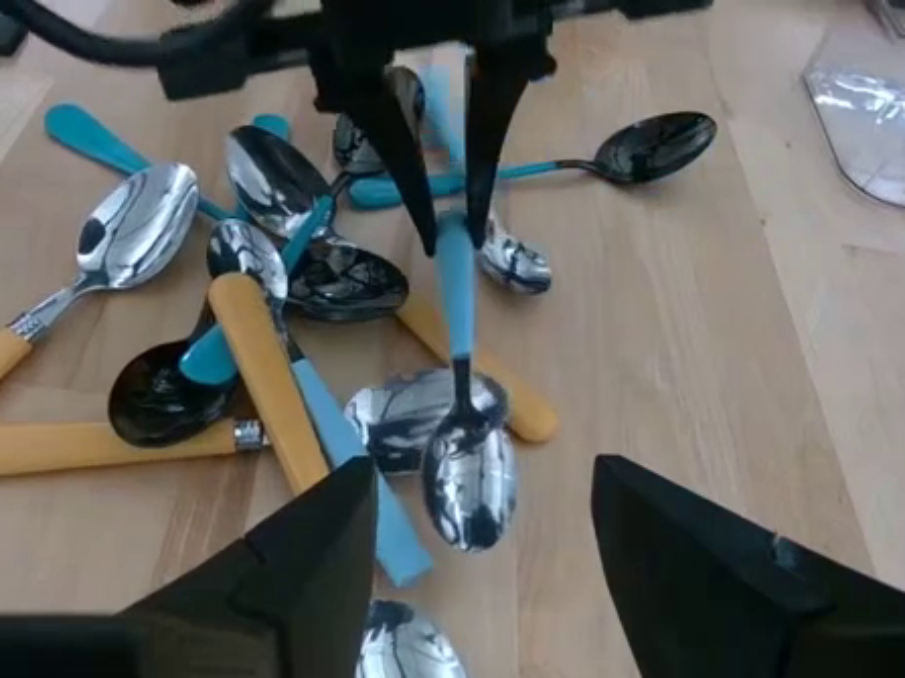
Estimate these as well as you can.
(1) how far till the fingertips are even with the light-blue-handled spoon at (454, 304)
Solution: 13.5 centimetres
